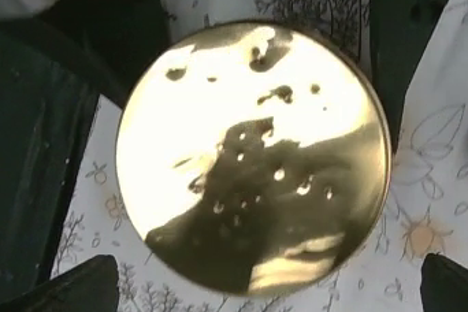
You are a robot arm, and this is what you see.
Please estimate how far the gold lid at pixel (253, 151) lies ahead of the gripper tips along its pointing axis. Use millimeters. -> approximately 30 millimetres
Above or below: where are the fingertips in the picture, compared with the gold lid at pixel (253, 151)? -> below
